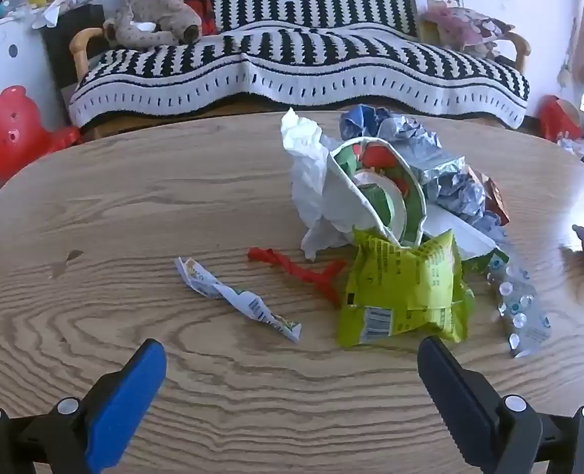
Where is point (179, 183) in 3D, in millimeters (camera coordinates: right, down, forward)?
(-127, -61, 333)

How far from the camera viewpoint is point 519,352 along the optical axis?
0.573ft

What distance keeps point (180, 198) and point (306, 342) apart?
20.4cm

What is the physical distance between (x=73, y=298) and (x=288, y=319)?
0.190 meters

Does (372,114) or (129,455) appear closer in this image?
(129,455)

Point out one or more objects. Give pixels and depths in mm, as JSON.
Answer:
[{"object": "flattened green foil snack bag", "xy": [404, 294], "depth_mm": 172}]

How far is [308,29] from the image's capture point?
113.4 centimetres

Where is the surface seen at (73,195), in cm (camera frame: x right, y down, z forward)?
(-28.4, -5.9, 33.2)

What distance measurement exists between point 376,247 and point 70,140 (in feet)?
3.601

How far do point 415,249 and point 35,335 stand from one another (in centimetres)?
31.0

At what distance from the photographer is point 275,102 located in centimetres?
87.7

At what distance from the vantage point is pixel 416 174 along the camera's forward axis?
23.5 cm

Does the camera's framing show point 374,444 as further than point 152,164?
No

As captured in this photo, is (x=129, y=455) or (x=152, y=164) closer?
(x=129, y=455)

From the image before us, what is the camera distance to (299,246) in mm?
263

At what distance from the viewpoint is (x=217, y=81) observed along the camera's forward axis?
2.709 feet

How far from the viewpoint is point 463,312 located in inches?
7.35

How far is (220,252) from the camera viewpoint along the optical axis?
0.847ft
